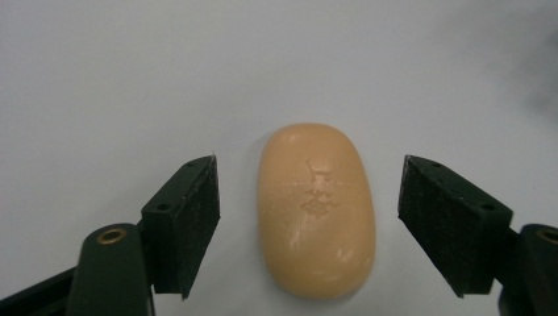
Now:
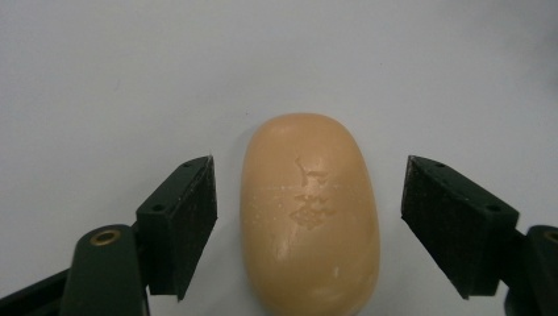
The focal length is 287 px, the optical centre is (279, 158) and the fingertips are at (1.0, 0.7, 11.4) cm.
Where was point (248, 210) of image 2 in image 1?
[265, 202]
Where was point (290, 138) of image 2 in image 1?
[300, 143]
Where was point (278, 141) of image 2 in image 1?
[290, 145]
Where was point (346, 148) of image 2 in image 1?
[348, 152]
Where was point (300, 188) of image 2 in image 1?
[309, 184]
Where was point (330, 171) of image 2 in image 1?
[335, 171]
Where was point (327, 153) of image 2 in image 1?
[331, 156]
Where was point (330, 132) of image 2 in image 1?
[334, 139]
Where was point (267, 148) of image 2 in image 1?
[281, 151]
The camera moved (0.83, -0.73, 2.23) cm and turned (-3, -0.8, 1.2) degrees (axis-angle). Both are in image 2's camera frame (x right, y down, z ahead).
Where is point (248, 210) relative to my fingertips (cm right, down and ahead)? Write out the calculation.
In image 1: (265, 202)
Lens distortion: small
Without the rotation = (265, 202) rotated by (3, 0.8, -1.2) degrees = (270, 187)
Parallax in y = 187 − 210 = -23 px
Pixels from centre = 187 − 158 = 29 px
Depth = (focal length × move down − pixels from centre × move ahead) / parallax = (287 × (-0.73) − 29 × 2.23) / (-23) = (-209.51 − 64.67) / (-23) = -274.18 / (-23) = 11.9 cm
Right of the camera = (x − centre x) × depth / focal length = (248 − 279) × 11.9 / 287 = -1.3 cm
Down from the camera = (y − centre y) × depth / focal length = (210 − 158) × 11.9 / 287 = 2.2 cm
Offset = (right, down, depth) − fingertips = (-1.3, 2.2, 11.9) − (1.0, 0.7, 11.4) = (-2.3, 1.5, 0.5) cm
Between the fingers? maybe
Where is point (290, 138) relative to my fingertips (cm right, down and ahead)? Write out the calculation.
In image 1: (300, 143)
Lens distortion: small
Without the rotation = (300, 143) rotated by (3, 0.8, -1.2) degrees = (304, 127)
Parallax in x = 304 − 290 = 14 px
Pixels from centre = 304 − 279 = 25 px
Depth = (focal length × move right − pixels from centre × move ahead) / parallax = (287 × 0.83 − 25 × 2.23) / 14 = (238.21 − 55.75) / 14 = 182.46 / 14 = 13.0 cm
Right of the camera = (x − centre x) × depth / focal length = (290 − 279) × 13.0 / 287 = 0.5 cm
Down from the camera = (y − centre y) × depth / focal length = (138 − 158) × 13.0 / 287 = -0.9 cm
Offset = (right, down, depth) − fingertips = (0.5, -0.9, 13.0) − (1.0, 0.7, 11.4) = (-0.5, -1.6, 1.6) cm
Between the fingers? no
